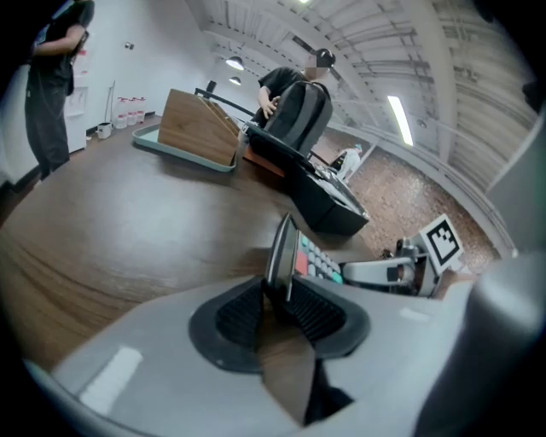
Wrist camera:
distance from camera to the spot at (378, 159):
115 inches.
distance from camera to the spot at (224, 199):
8 inches.
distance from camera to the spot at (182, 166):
8 inches.
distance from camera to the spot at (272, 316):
5 inches.
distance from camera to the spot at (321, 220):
11 inches.
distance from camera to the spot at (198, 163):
10 inches.
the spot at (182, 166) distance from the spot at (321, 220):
12 inches.
